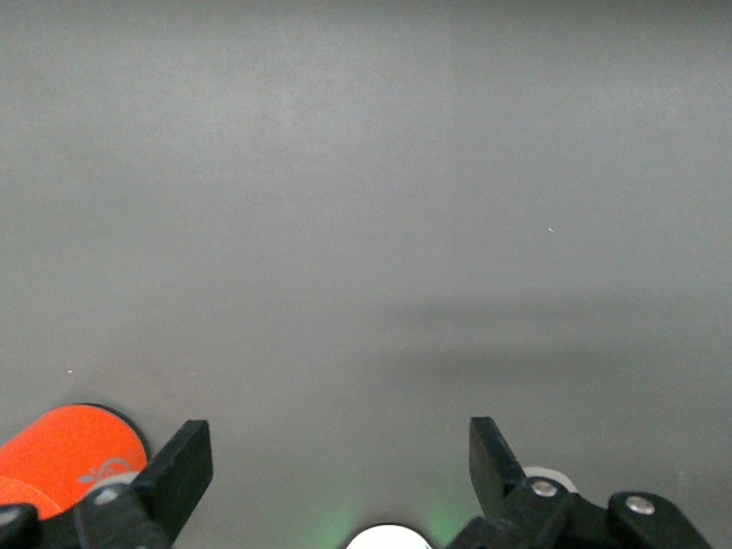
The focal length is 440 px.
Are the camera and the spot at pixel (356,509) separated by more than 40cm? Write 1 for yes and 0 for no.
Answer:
1
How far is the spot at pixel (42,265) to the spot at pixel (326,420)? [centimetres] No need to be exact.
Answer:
47
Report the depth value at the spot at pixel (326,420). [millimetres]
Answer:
673
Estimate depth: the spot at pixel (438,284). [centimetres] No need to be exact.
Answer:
62
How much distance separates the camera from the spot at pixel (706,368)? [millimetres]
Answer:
640
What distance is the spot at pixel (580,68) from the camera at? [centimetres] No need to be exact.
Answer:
56
